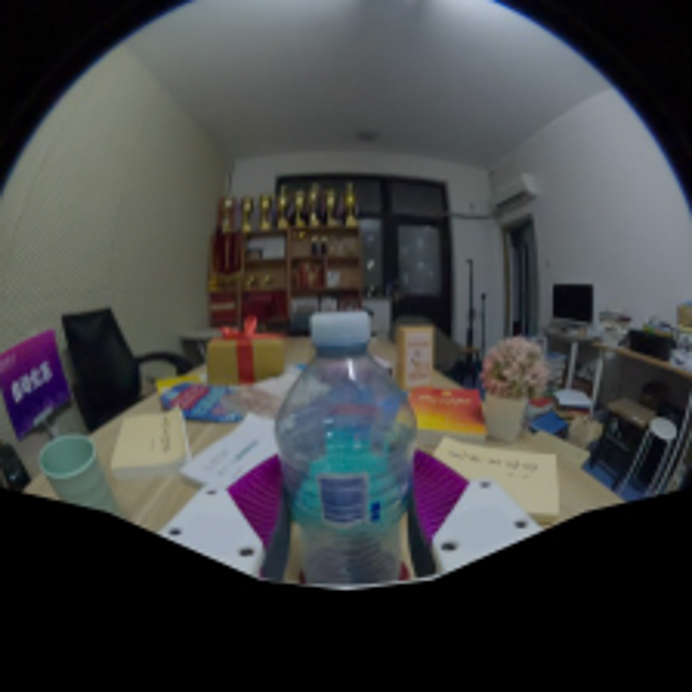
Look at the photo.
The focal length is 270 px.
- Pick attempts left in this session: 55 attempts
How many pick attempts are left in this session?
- There are 55 attempts left in this session.
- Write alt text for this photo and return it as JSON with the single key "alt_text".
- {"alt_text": "Fisheye view of a gripper around a clear bottle at a cluttered table, with books, a cup, a gift box and a shelf of trophies in the room."}
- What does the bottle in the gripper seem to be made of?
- It seems to be made of clear plastic.
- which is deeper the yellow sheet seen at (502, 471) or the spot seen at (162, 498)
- the yellow sheet
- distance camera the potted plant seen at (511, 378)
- approximately 1.1 feet
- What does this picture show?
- It shows a wide-angle view of an office-like room, with a bottle between gripper jaws in front of a table holding books, a cup, a potted flower and a box tied with red ribbon.
